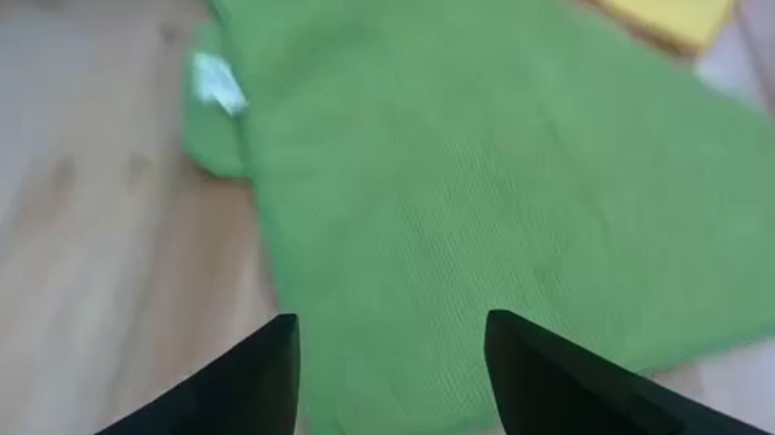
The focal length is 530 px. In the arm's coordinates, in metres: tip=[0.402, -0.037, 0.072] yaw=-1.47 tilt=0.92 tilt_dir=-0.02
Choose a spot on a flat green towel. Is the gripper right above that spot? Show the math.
Flat green towel: at (501, 189)
Spot straight below the gripper: (338, 423)
Error right in the image ≈ 0.069 m
Error up in the image ≈ 0.099 m
Image right, in the arm's axes = (cos(yaw), sin(yaw)) = (cos(-1.47), sin(-1.47)) = (0.101, -0.995)
Image up, in the arm's axes = (-sin(yaw), cos(yaw)) = (0.995, 0.101)
Move = error right × image right + error up × image up = 0.069 × (0.101, -0.995) + 0.099 × (0.995, 0.101) = (0.105, -0.059) m
New position = tip + move = (0.402, -0.037) + (0.105, -0.059) = (0.507, -0.096) m
Distance to move = √(0.105² + (-0.059)²) = 0.120 m
Lined up (within 0.02 m)? 0.120 ≥ 0.02, so no
